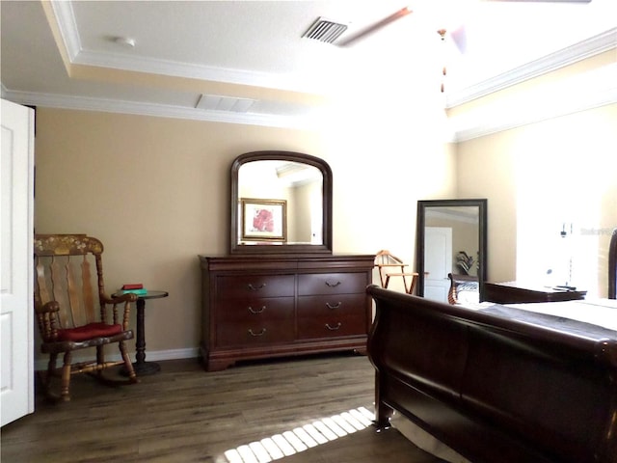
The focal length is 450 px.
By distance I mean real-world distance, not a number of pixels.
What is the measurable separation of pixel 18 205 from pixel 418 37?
9.75 ft

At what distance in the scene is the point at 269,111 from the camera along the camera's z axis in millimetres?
4387

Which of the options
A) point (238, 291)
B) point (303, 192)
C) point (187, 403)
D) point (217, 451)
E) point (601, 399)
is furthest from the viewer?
point (303, 192)

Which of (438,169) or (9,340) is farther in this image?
(438,169)

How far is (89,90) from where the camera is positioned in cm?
374

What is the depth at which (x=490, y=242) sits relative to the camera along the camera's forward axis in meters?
5.02

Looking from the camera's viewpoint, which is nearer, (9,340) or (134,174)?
(9,340)

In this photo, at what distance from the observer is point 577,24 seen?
315 cm

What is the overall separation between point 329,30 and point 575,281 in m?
3.10

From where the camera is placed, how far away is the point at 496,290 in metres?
4.12

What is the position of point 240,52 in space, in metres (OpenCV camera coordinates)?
(-0.53, -1.41, 3.52)

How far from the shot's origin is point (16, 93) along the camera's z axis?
376 centimetres

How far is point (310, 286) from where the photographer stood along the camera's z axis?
13.9 feet

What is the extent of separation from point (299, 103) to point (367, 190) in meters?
1.36

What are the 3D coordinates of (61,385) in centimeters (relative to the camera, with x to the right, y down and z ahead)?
(-185, 115, 334)

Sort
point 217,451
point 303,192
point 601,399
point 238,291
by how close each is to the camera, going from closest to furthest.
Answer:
point 601,399 → point 217,451 → point 238,291 → point 303,192

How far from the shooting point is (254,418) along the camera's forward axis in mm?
2936

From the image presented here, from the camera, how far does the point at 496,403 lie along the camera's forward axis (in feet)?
6.18

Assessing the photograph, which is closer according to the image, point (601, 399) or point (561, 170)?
point (601, 399)

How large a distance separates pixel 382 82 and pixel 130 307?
318 centimetres

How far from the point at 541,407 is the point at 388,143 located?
12.6ft

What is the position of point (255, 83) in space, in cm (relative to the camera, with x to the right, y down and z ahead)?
(-47, -132, 398)

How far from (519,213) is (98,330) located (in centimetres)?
411
